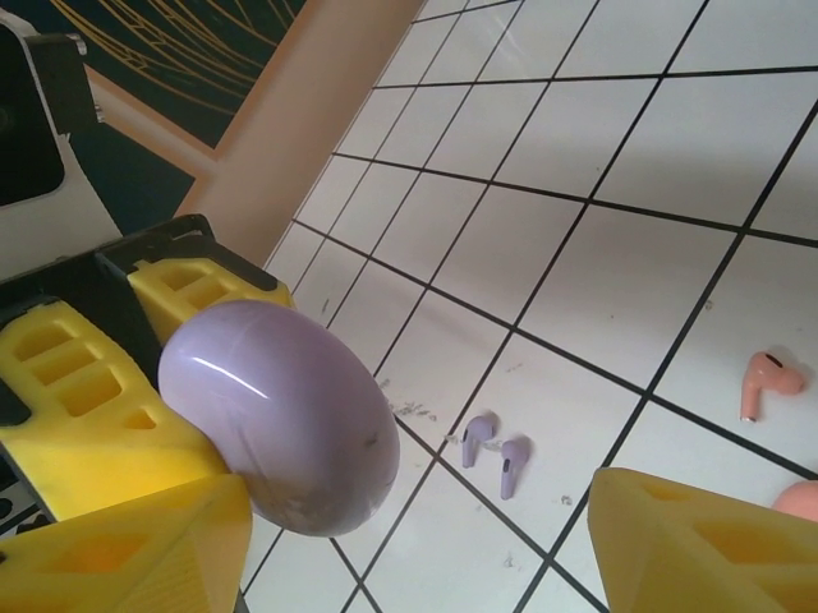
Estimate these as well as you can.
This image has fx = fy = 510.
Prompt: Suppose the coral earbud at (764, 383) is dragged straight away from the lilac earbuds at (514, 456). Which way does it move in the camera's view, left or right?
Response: right

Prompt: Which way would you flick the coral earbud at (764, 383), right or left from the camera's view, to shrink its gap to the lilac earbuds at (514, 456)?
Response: left

